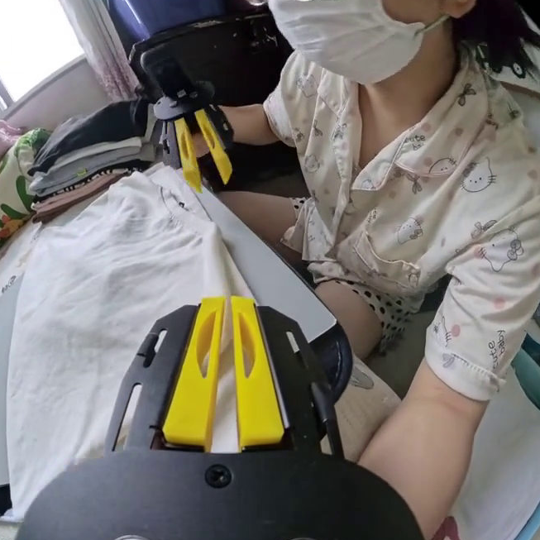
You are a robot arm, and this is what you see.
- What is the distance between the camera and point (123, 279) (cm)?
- 34.3 cm.
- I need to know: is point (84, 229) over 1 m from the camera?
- No
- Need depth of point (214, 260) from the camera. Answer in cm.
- The depth is 31.9 cm.
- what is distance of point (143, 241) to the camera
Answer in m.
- It's 0.404 m away.
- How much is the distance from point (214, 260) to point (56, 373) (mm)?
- Roughly 340 mm in a straight line.
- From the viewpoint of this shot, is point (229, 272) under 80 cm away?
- Yes
